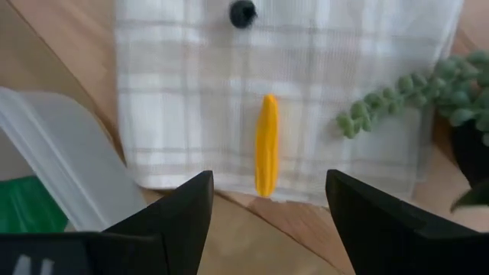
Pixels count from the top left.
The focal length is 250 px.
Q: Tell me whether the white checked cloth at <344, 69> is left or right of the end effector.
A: right
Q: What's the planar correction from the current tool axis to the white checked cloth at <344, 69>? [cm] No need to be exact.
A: 5 cm right and 4 cm up
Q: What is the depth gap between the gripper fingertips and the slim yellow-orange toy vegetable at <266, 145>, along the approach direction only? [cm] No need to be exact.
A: 4 cm
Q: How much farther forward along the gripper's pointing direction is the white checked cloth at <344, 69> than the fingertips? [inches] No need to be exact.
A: 2 in
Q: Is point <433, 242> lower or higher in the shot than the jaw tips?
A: lower
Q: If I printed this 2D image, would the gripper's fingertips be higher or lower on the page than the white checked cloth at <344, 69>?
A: lower
